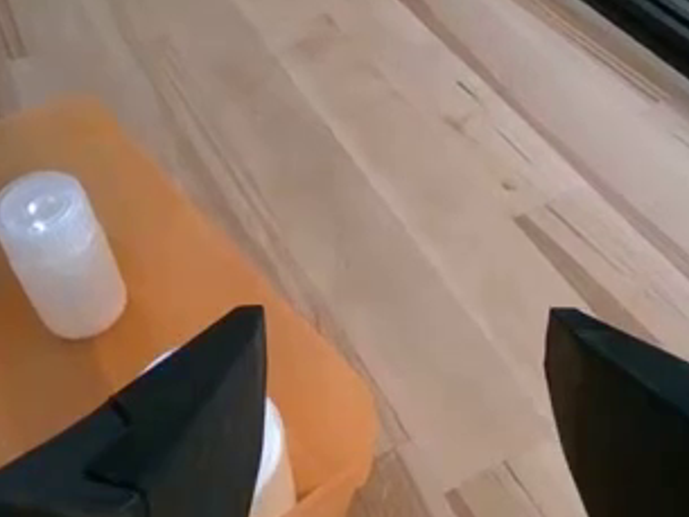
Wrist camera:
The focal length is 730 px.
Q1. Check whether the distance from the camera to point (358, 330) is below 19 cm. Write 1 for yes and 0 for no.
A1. 0

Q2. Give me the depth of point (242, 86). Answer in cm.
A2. 38.3 cm from the camera.

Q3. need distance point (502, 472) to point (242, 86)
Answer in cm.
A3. Straight line: 23.6 cm.

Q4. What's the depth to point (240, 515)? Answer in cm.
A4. Approximately 9.2 cm.

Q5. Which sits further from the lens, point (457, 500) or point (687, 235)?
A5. Point (687, 235) is further.

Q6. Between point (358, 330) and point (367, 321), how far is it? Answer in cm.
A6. Around 0.5 cm.

